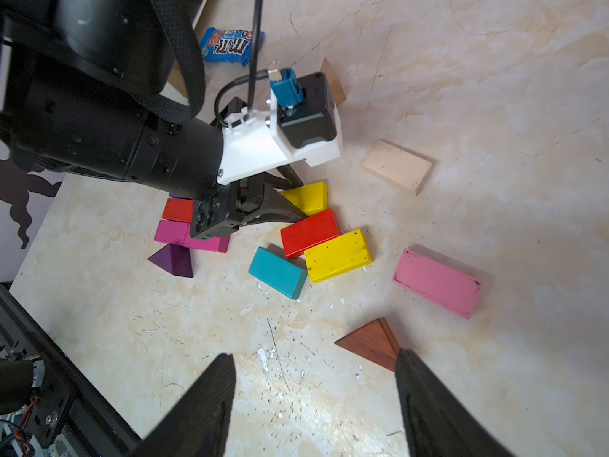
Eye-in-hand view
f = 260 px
Q: What's the z-distance of the spot at pixel (11, 288) from the camera (centimeters)?
A: Roughly 54.0 centimetres.
Q: What is the depth value of the tan block at (396, 166) (centimeters)?
A: Roughly 24.5 centimetres.
Q: Please report the distance between the lens and the pink block at (436, 283). Use centimeters.
A: Roughly 20.5 centimetres.
Q: Which of the two, the spot at pixel (456, 173) or the brown triangle at (373, 342), is further from the camera?
A: The spot at pixel (456, 173).
Q: Depth reading at the spot at pixel (543, 402) (centimeters)?
A: Roughly 17.4 centimetres.
Q: depth of the spot at pixel (74, 363)
Use centimeters.
A: Roughly 39.4 centimetres.
Q: Depth of the spot at pixel (337, 439) from the viewer (centimeters)?
A: Roughly 22.2 centimetres.
